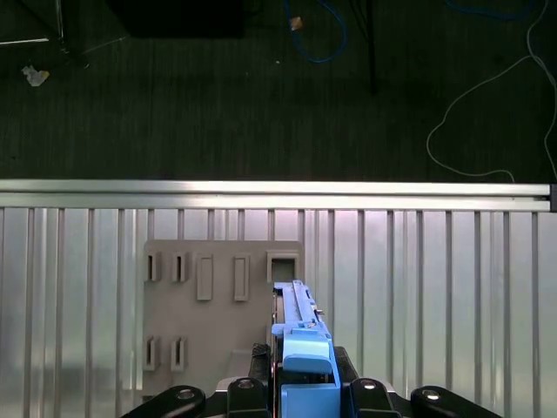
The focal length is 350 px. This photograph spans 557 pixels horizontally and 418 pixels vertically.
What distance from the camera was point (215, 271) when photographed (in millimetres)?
441

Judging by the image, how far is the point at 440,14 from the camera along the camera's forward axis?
1.322 metres

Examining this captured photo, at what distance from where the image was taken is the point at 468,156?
51.76 inches

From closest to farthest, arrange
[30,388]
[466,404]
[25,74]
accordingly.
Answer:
[466,404] → [30,388] → [25,74]

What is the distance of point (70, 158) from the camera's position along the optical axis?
4.197 ft

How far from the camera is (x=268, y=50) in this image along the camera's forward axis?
4.269 feet

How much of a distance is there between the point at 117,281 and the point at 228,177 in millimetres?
872

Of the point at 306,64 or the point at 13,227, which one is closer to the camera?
the point at 13,227

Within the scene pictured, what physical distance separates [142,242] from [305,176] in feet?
2.976

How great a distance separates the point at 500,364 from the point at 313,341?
1.557 ft

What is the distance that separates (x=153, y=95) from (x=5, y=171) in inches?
24.42

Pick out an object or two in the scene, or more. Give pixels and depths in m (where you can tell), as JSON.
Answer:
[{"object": "disk", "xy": [297, 327]}, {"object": "grey slotted tray", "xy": [209, 305], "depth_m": 0.441}]

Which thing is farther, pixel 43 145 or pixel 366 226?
pixel 43 145

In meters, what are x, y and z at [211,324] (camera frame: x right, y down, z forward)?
(-0.086, 0.142, 0.441)

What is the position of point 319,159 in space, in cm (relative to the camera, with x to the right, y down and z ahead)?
(15.4, -20.2, 129.9)

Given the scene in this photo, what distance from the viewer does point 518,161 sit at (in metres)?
1.324

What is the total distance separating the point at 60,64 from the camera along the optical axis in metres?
1.281

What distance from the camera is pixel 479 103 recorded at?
4.326ft
